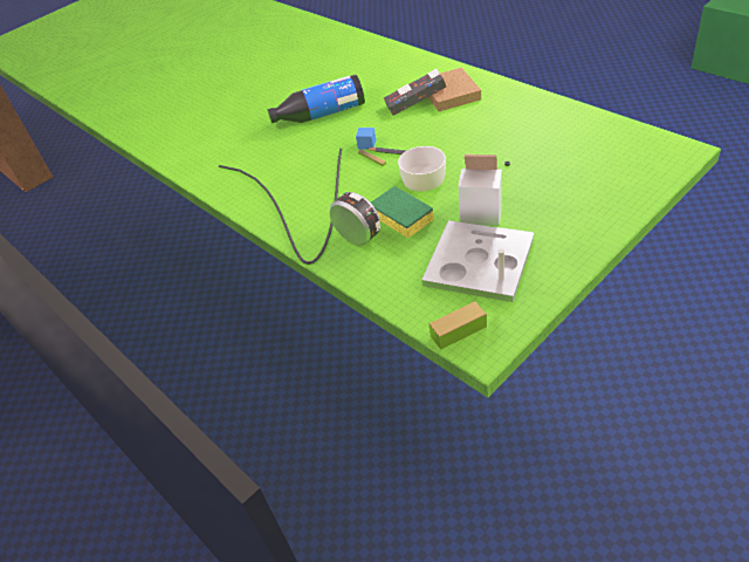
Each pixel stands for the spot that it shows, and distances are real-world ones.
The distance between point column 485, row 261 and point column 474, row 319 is 13.0 centimetres.
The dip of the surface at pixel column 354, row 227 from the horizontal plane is 90°.
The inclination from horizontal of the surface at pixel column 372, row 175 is 0°.
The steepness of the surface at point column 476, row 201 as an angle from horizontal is 90°.
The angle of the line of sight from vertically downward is 45°.
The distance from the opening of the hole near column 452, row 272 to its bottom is 1.2 centimetres.
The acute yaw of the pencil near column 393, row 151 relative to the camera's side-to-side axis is 21°.
